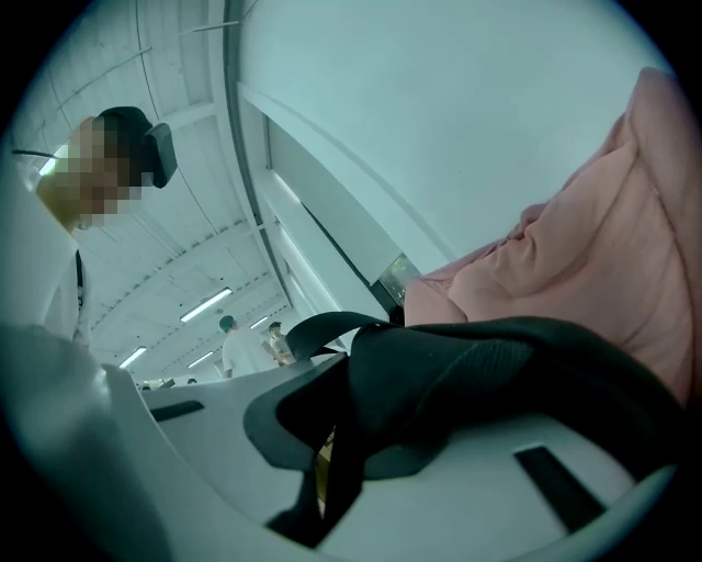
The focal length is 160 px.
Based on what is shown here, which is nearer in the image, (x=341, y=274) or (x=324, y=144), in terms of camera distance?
(x=324, y=144)

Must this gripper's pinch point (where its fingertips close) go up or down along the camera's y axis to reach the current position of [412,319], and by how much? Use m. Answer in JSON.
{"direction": "down", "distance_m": 0.048}

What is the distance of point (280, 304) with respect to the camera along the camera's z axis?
440.1 centimetres

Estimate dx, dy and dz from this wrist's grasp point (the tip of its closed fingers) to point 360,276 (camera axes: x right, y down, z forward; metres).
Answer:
(0.074, -0.048, 1.103)

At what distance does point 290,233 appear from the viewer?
1231 millimetres

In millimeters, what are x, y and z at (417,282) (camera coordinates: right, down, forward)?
(162, 18, 390)

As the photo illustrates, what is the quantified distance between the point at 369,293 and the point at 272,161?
155.2 cm

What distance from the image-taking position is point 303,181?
113.6cm

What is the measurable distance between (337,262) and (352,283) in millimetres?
191

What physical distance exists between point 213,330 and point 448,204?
5271mm

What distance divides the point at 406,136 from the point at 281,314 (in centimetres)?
497.1

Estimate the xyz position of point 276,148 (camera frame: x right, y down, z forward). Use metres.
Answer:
(-0.643, -1.097, 1.162)

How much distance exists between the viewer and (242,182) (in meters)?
1.492

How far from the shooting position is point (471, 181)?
22.4 centimetres

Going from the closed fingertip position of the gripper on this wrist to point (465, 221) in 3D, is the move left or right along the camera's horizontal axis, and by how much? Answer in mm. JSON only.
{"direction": "right", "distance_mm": 222}

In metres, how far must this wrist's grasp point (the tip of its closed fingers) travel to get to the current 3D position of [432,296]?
0.293

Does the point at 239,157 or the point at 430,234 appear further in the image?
the point at 239,157

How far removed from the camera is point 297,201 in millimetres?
1348

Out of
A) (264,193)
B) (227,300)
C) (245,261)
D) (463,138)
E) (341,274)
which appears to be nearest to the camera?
(463,138)

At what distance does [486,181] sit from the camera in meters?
0.204

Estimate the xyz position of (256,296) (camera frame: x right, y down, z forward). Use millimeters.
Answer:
(-2433, 554, 3893)

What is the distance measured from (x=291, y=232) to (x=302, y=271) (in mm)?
928

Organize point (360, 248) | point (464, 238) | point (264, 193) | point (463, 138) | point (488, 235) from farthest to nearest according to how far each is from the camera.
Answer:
point (264, 193) → point (360, 248) → point (464, 238) → point (488, 235) → point (463, 138)

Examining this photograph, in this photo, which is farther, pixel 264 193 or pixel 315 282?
pixel 315 282

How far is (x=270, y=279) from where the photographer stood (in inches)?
151.01

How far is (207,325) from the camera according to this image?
10.632 feet

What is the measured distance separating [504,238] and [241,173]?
2.165 meters
